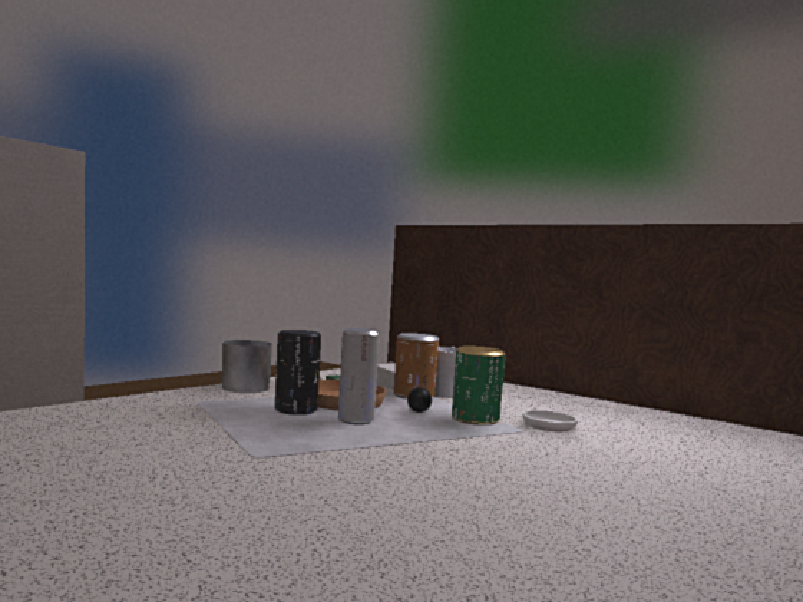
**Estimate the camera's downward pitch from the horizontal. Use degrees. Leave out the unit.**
3

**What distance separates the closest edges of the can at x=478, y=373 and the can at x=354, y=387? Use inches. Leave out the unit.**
5.0

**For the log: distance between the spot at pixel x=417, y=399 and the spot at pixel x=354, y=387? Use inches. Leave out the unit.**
5.2

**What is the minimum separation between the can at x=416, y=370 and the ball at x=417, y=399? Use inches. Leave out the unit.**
2.6

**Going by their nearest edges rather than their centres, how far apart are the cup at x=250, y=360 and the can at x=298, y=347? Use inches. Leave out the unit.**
4.2

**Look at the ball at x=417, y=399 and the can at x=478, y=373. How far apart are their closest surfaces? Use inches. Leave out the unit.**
1.3

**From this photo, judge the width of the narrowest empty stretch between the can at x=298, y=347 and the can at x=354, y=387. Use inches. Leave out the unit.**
1.7

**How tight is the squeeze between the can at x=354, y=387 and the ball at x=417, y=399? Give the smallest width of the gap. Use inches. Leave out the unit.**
3.1

